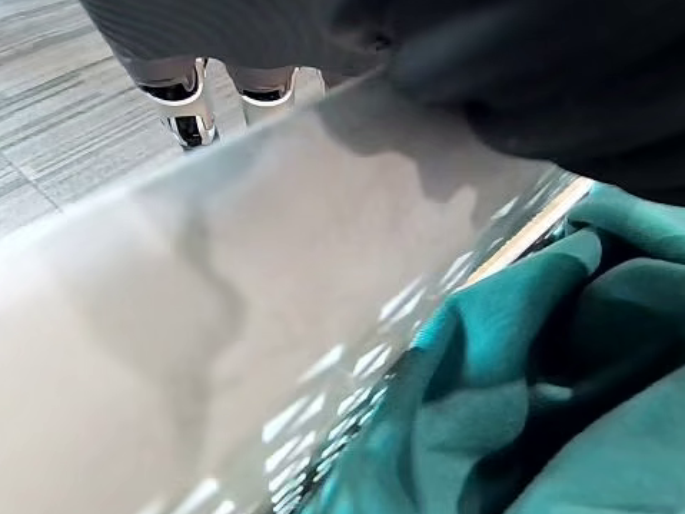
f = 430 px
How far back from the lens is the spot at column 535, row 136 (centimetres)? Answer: 5.9 cm.
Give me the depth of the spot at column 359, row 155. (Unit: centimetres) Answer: 6.0 cm.
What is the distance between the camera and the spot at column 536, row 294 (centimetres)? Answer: 10.6 cm.
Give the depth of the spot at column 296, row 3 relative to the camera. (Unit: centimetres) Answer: 6.8 cm.
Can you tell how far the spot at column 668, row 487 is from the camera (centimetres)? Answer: 7.5 cm.
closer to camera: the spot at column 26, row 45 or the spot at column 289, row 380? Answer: The spot at column 289, row 380.
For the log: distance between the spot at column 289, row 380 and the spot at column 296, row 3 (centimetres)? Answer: 6.0 cm.
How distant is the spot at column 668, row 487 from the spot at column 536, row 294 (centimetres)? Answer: 4.5 cm.
